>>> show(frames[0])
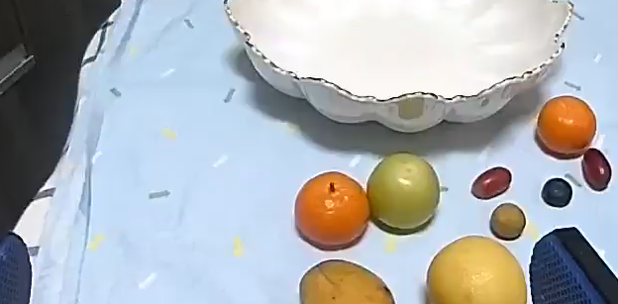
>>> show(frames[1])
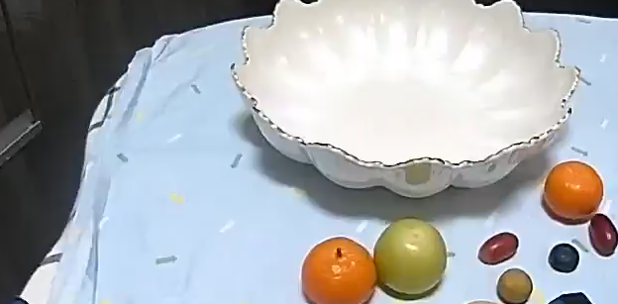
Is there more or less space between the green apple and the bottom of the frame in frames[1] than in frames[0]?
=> Less
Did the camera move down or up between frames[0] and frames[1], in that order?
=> Up
